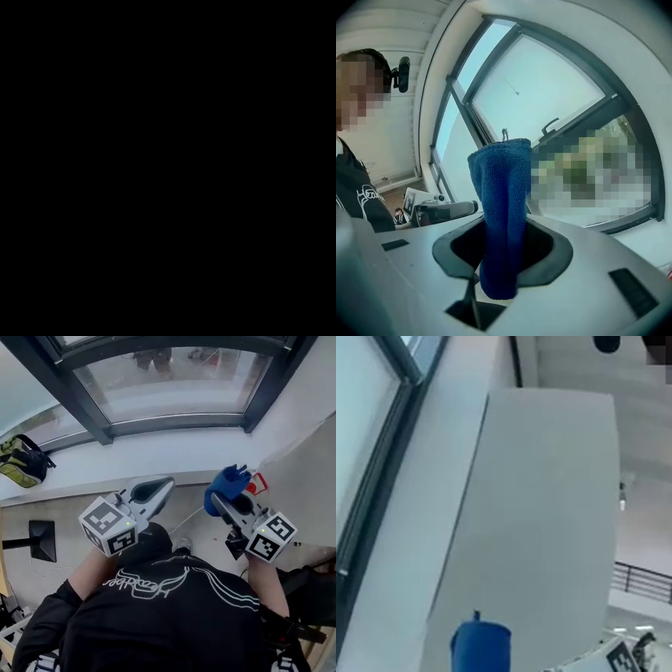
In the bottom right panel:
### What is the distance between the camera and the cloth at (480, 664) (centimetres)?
approx. 15.3 centimetres

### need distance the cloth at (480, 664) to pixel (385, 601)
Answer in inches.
approx. 22.7 inches

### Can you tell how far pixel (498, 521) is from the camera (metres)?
approx. 0.714 metres

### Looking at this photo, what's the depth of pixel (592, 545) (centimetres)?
approx. 67.7 centimetres

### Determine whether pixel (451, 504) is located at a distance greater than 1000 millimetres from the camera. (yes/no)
no

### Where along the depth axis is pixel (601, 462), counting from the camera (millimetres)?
approx. 791 millimetres

